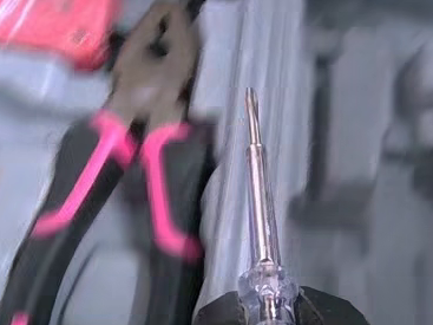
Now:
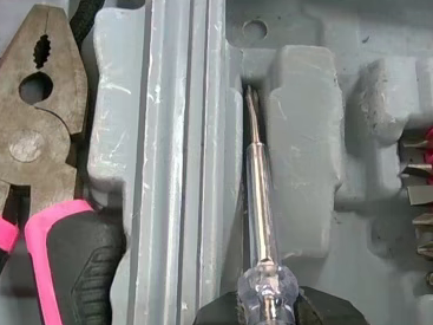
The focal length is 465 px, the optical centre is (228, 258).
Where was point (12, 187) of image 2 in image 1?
[135, 116]
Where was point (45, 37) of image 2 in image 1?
[165, 17]
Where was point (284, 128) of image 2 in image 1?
[345, 89]
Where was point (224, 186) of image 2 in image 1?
[295, 128]
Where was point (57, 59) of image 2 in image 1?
[173, 32]
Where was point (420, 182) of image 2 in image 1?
out of view
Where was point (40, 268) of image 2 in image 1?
[153, 173]
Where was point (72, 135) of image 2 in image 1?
[182, 83]
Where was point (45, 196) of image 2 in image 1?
[159, 123]
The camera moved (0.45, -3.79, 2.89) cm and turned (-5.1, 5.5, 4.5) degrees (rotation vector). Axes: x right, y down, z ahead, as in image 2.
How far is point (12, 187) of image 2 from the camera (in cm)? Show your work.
Match in image 1: (135, 116)
Lens distortion: small
Without the rotation = (135, 116) rotated by (5.1, -5.5, -4.5) degrees = (70, 75)
Disparity in y = 75 − 187 = -112 px
Pixels from centre = 75 − 258 = -183 px
Depth = (focal length × move down − pixels from centre × move ahead) / disparity = (465 × (-3.79) − (-183) × 2.89) / (-112) = (-1762.35 − (-528.87)) / (-112) = -1233.48 / (-112) = 11.0 cm
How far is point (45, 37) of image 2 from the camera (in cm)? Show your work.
Match in image 1: (165, 17)
Lens distortion: small
Without the rotation = (165, 17) rotated by (5.1, -5.5, -4.5) degrees = (92, -36)
Disparity in y = -36 − 37 = -73 px
Pixels from centre = -36 − 258 = -294 px
Depth = (focal length × move down − pixels from centre × move ahead) / disparity = (465 × (-3.79) − (-294) × 2.89) / (-73) = (-1762.35 − (-849.66)) / (-73) = -912.69 / (-73) = 12.5 cm
